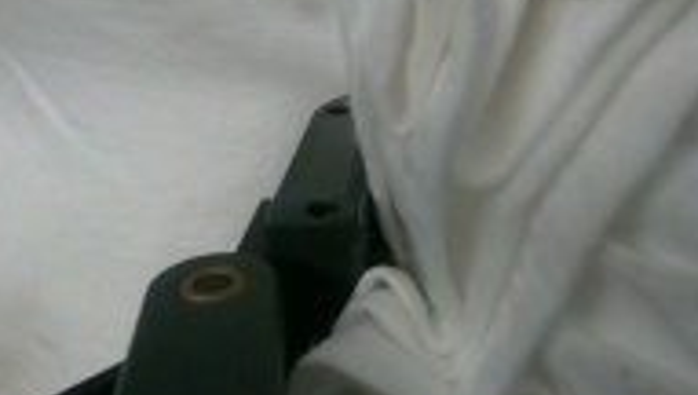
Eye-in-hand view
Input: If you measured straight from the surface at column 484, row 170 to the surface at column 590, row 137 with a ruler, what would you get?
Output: 10 millimetres
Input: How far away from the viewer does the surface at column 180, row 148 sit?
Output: 131 millimetres
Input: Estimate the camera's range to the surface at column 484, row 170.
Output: 65 millimetres
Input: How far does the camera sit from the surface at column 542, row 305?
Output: 61 millimetres
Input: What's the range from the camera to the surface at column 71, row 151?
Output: 138 millimetres
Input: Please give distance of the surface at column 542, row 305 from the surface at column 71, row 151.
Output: 99 millimetres
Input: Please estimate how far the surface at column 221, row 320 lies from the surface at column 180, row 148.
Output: 64 millimetres
